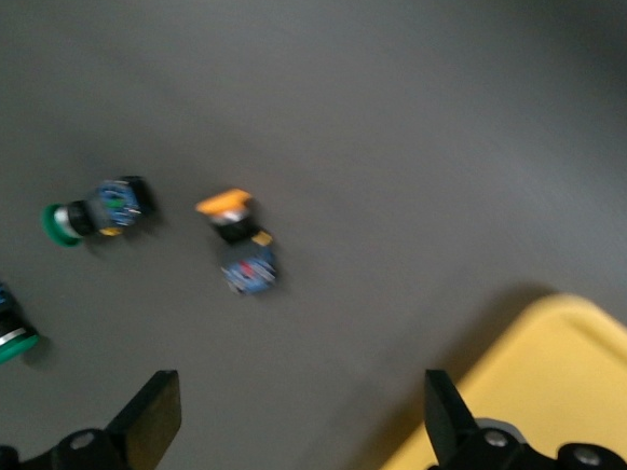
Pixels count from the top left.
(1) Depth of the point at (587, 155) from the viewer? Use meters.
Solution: Approx. 0.316 m.
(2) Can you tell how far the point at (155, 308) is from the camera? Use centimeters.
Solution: Approx. 38.0 cm.
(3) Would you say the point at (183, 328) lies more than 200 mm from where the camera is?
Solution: Yep.
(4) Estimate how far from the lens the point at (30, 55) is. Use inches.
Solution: Approx. 13.5 in.
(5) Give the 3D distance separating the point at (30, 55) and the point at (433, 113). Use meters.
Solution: Approx. 0.329 m.
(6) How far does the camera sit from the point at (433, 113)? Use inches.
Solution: Approx. 12.7 in.
